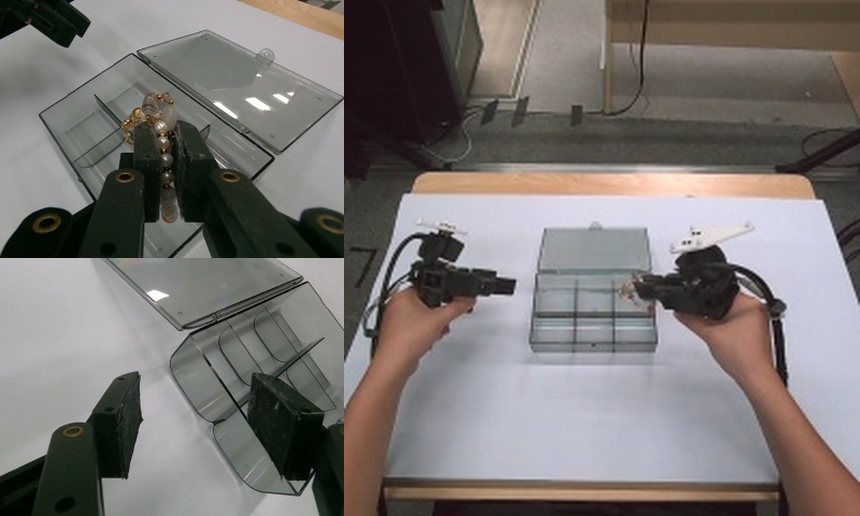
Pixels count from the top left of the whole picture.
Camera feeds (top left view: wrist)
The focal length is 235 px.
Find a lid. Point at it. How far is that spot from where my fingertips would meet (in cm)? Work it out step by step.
Where the fingertips would meet: pixel (163, 142), depth ≈ 11.2 cm
Lid: pixel (240, 91), depth ≈ 26.2 cm
Ahead = object depth - fingertip depth = 26.2 - 11.2 = 15.0 cm
Right of the fingertips ≈ 9.9 cm
Down from the fingertips ≈ -4.8 cm
Straight-line distance = √(ahead² + right² + down²) = √(15.0² + 9.9² + (-4.8)²) = 18.6 cm
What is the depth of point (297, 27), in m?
0.30
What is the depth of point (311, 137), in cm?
21.9
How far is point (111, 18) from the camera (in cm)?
39.3
